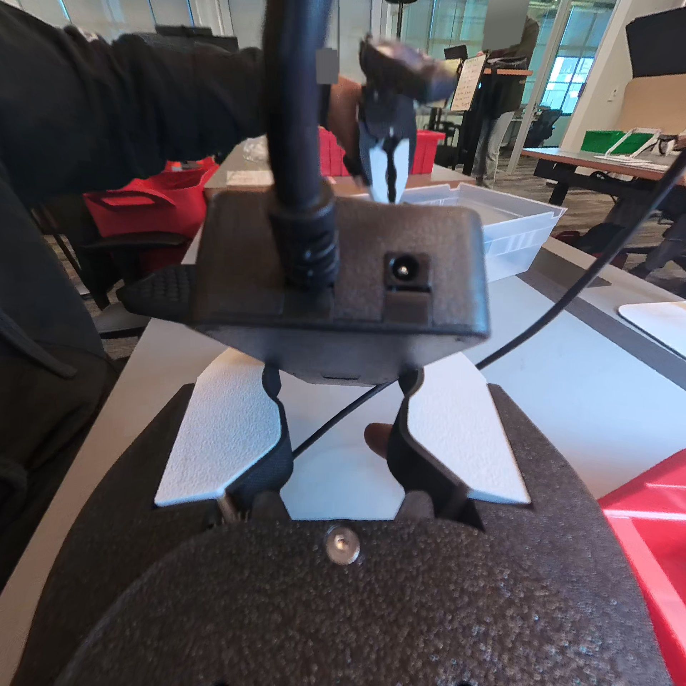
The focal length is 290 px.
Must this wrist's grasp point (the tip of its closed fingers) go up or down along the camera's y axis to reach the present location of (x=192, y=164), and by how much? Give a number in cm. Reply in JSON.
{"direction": "up", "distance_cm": 62.2}

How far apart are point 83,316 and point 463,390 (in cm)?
38.1

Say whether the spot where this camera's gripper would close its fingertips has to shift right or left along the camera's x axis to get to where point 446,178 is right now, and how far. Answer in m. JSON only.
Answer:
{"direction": "right", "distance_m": 0.306}

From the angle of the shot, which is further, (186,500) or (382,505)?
(382,505)

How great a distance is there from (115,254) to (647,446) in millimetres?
1066

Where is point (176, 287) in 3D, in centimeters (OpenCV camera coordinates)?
(-23.2, -7.8, 40.1)

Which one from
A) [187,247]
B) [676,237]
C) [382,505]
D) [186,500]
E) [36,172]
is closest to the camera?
[186,500]

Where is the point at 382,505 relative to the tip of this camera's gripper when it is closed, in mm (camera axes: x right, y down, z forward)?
(28, 123, 59)

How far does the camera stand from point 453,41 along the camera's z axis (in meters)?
4.803

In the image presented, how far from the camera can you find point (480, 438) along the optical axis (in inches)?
2.87

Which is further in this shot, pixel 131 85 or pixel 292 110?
pixel 131 85

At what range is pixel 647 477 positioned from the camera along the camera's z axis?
0.446 feet

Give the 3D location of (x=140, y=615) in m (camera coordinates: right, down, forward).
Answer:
(-0.029, 0.040, 0.042)

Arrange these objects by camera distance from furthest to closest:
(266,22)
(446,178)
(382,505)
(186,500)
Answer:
(446,178) → (382,505) → (186,500) → (266,22)

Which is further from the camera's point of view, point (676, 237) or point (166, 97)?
point (676, 237)

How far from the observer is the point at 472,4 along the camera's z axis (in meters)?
4.587

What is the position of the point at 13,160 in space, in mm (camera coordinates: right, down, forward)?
(-316, -175, 275)

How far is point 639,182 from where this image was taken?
4.662ft

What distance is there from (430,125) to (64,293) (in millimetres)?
4235

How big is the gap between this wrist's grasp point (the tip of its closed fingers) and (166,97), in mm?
401

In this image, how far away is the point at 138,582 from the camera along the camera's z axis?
45 mm

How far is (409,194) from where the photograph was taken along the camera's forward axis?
1.711ft

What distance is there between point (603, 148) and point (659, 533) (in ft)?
8.246

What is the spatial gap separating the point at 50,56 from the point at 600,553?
0.505 metres

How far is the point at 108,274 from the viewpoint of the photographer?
901 mm

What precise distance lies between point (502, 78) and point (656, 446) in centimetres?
366.3

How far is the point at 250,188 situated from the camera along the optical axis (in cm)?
72.9
